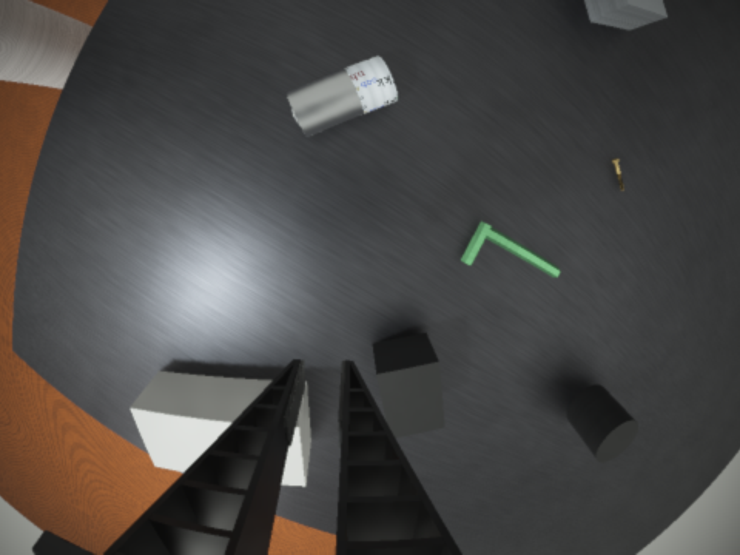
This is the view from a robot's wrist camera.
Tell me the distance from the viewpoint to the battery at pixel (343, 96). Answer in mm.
147
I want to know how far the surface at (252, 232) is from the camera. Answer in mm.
190
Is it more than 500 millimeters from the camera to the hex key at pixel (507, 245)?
no
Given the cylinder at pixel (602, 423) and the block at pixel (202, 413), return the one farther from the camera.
cylinder
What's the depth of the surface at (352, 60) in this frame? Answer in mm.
164
